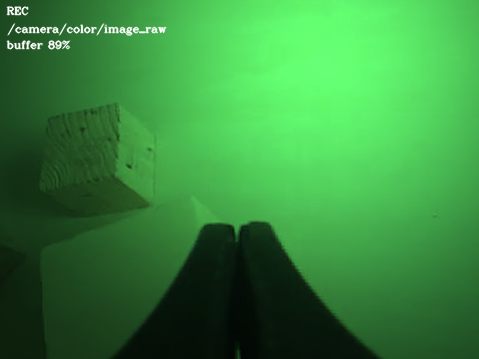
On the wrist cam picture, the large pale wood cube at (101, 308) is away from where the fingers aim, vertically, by 4in down.
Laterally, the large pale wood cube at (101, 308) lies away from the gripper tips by 2in left.
